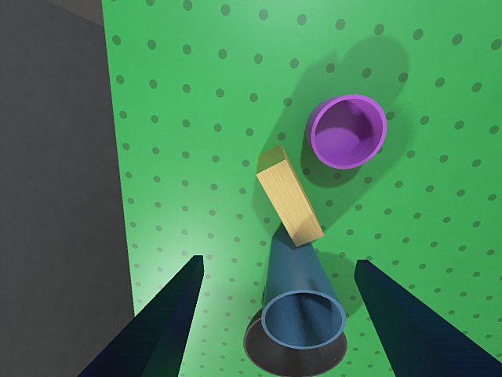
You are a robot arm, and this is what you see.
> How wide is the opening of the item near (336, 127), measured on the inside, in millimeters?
57
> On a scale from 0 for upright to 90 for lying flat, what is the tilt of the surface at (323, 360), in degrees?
21
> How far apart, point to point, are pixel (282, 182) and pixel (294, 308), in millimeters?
134
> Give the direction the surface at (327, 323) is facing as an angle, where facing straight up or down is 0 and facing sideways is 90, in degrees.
85
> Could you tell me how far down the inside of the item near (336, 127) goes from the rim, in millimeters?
35
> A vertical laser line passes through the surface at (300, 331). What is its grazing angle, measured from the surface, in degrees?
6
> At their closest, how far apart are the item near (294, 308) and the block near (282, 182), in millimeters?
13
